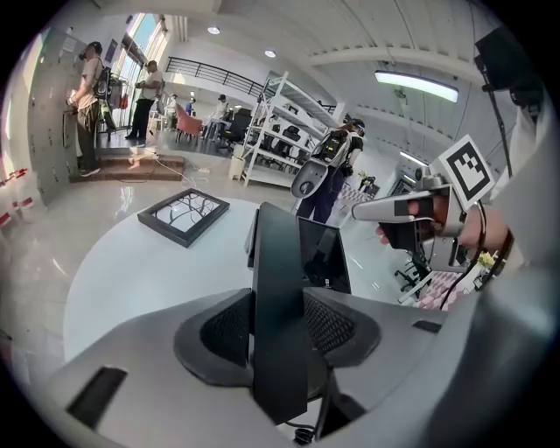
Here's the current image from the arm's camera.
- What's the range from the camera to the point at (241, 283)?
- 0.5 ft from the camera.
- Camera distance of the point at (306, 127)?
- 7.2 ft from the camera.
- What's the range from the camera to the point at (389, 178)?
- I'd say 12.4 ft.
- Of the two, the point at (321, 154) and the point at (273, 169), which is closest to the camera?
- The point at (321, 154) is the nearer one.
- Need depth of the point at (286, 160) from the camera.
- The camera is 7.8 ft from the point at (286, 160).
